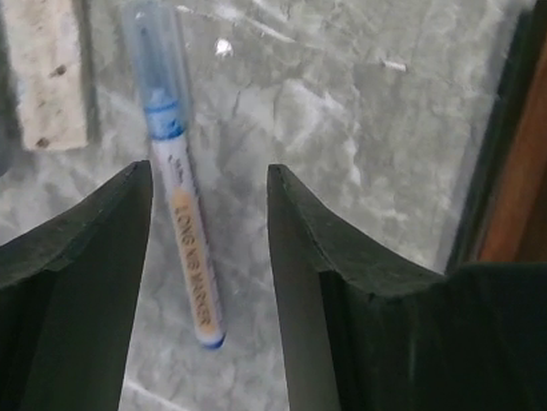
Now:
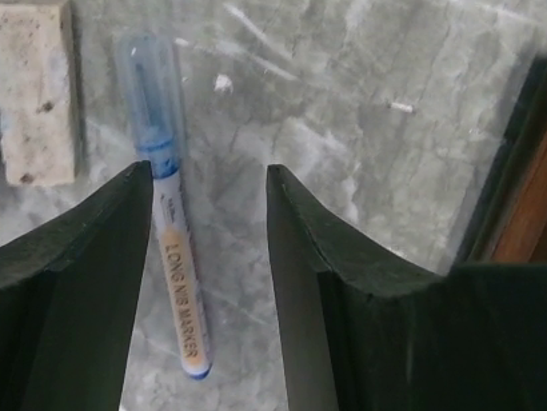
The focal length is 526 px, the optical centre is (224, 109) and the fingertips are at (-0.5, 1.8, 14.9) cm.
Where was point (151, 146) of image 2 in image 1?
[158, 107]
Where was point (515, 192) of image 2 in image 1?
[510, 148]
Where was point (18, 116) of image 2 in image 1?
[33, 81]
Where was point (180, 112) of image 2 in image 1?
[184, 77]
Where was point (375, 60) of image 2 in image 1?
[366, 20]
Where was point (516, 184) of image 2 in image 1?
[511, 140]
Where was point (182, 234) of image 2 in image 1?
[190, 196]
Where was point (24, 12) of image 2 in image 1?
out of view
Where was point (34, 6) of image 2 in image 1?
out of view
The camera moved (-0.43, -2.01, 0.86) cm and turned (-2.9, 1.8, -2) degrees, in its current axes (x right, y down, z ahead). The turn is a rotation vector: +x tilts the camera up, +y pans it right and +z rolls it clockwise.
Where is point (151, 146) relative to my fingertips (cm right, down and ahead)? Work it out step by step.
In image 1: (158, 107)
Lens distortion: small
Corrected for the turn = (158, 107) rotated by (2.9, -1.8, 2) degrees = (142, 78)
Parallax in y = 78 - 146 = -68 px
Pixels from centre = 78 - 109 = -31 px
Depth = (focal length * move down - pixels from centre * move ahead) / parallax = (526 * (-2.01) - (-31) * 0.86) / (-68) = (-1057.26 - (-26.66)) / (-68) = -1030.6 / (-68) = 15.2 cm
Right of the camera = (x - centre x) * depth / focal length = (151 - 224) * 15.2 / 526 = -2.1 cm
Down from the camera = (y - centre y) * depth / focal length = (146 - 109) * 15.2 / 526 = 1.1 cm
Offset = (right, down, depth) - fingertips = (-2.1, 1.1, 15.2) - (-0.5, 1.8, 14.9) = (-1.6, -0.7, 0.3) cm
Between the fingers? maybe
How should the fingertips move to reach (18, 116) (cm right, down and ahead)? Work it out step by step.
In image 1: (33, 81)
Lens distortion: small
Corrected for the turn = (33, 81) rotated by (2.9, -1.8, 2) degrees = (15, 47)
Parallax in y = 47 - 116 = -69 px
Pixels from centre = 47 - 109 = -62 px
Depth = (focal length * move down - pixels from centre * move ahead) / parallax = (526 * (-2.01) - (-62) * 0.86) / (-69) = (-1057.26 - (-53.32)) / (-69) = -1003.94 / (-69) = 14.5 cm
Right of the camera = (x - centre x) * depth / focal length = (18 - 224) * 14.5 / 526 = -5.7 cm
Down from the camera = (y - centre y) * depth / focal length = (116 - 109) * 14.5 / 526 = 0.2 cm
Offset = (right, down, depth) - fingertips = (-5.7, 0.2, 14.5) - (-0.5, 1.8, 14.9) = (-5.2, -1.6, -0.4) cm
Between the fingers? no
